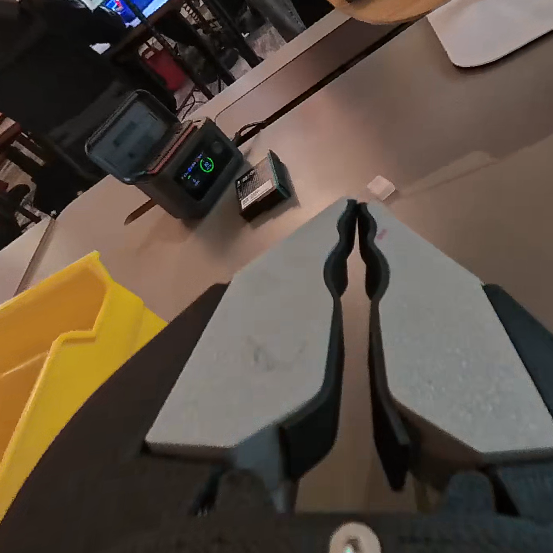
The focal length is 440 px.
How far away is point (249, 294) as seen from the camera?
0.096 meters

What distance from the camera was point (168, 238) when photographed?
1.319ft

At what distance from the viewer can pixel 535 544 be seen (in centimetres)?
4.8

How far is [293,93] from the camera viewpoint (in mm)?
428

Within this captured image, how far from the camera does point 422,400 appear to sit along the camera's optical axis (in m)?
0.070

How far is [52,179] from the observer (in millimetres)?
2660

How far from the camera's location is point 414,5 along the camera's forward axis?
0.199 meters

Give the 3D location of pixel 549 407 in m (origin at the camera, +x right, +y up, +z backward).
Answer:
(0.044, -0.021, -0.065)

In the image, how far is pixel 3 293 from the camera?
22.82 inches

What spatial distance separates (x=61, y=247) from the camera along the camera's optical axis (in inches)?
21.99
